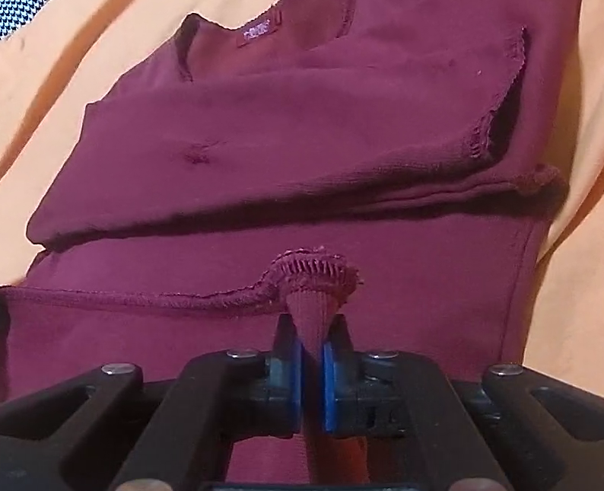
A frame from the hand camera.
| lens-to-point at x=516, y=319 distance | 0.20 m |
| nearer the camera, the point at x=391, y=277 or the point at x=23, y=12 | the point at x=391, y=277 |
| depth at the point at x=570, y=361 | 0.19 m |
